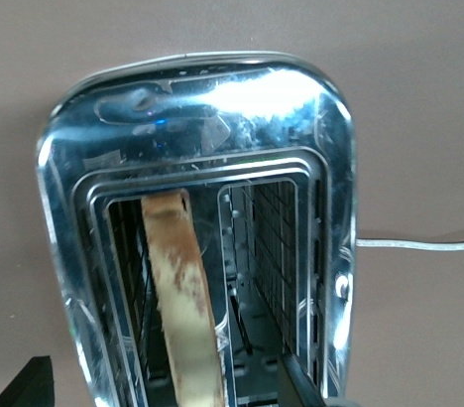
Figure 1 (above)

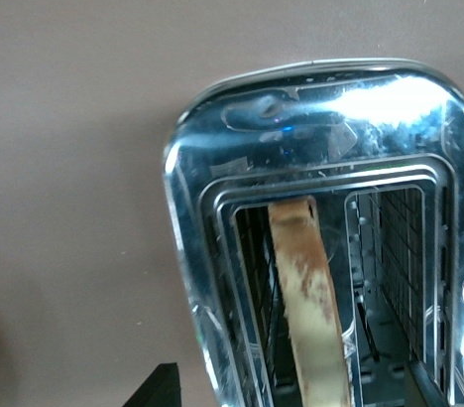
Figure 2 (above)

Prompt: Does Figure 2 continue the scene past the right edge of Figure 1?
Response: no

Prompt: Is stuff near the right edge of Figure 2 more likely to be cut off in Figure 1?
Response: no

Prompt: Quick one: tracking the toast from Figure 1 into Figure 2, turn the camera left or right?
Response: right

